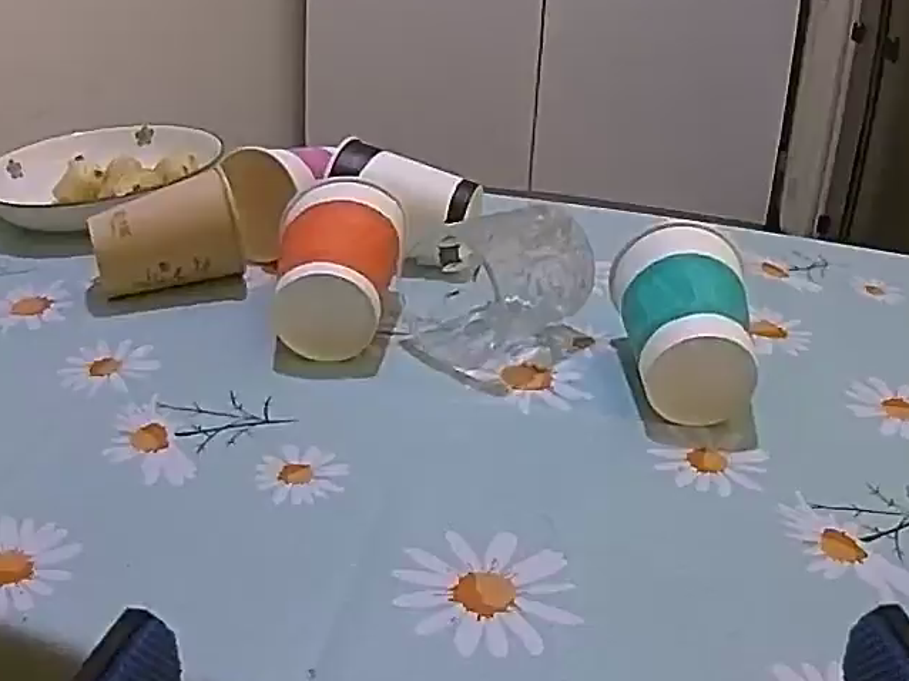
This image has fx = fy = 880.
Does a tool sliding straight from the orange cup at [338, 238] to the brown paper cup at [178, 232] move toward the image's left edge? Yes
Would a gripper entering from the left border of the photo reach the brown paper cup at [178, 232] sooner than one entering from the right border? Yes
